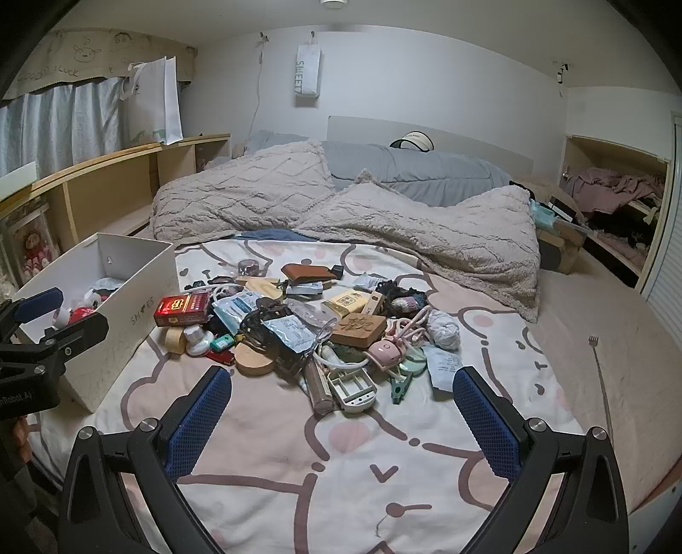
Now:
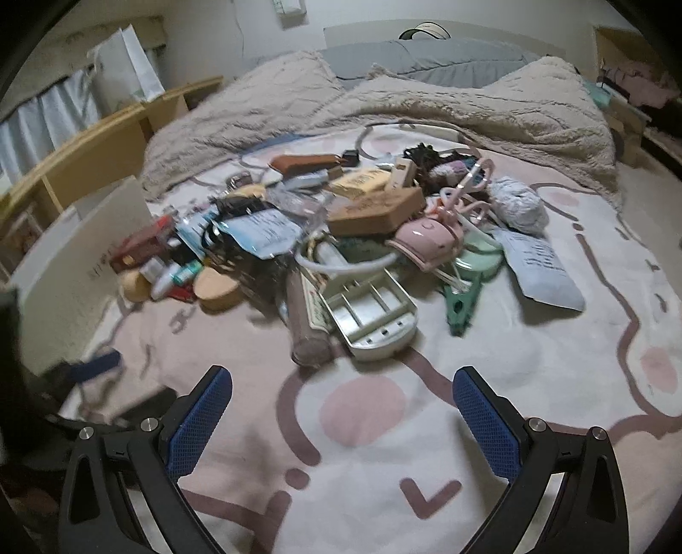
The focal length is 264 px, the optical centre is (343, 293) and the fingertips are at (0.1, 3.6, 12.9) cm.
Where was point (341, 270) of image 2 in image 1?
[338, 366]
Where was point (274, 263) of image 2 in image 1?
[301, 355]
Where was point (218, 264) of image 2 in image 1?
[254, 344]
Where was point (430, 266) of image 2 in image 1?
[385, 368]
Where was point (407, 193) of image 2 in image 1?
[378, 322]
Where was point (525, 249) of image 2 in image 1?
[440, 360]
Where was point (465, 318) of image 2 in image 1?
[400, 396]
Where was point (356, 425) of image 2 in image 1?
[346, 442]
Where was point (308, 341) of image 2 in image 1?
[323, 401]
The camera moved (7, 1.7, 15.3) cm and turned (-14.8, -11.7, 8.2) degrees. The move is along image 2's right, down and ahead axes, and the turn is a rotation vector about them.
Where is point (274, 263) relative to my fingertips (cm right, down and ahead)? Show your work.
Same point in image 1: (301, 355)
Lens distortion: small
With the camera's turn undone = (301, 355) rotated by (14.8, 11.7, -8.2) degrees = (360, 287)
Shift in x = 360 - 274 = 86 px
Pixels from centre = 360 - 343 = 17 px
Depth = (focal length * move right - pixels from centre * move ahead) / shift = (264 * 7 - 17 * 15.3) / 86 = (1848 - 260.1) / 86 = 1587.9 / 86 = 18.5 cm
Right of the camera ~ -5.0 cm
Down from the camera ~ -2.2 cm
From the fingertips = (right, down, depth) - fingertips = (-5.0, -2.2, 18.5) - (0.1, 3.6, 12.9) = (-5.1, -5.8, 5.6) cm
Is that point where the fingertips would close? no
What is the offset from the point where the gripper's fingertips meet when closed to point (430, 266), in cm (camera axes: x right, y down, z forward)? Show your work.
Same point in image 1: (385, 368)
Lens distortion: too large to triangulate
Estimated depth ~ 16.9 cm
Right of the camera ~ 5.8 cm
Down from the camera ~ -1.8 cm
From the fingertips = (right, down, depth) - fingertips = (5.8, -1.8, 16.9) - (0.1, 3.6, 12.9) = (5.7, -5.4, 4.0) cm
Is that point where the fingertips would close? no
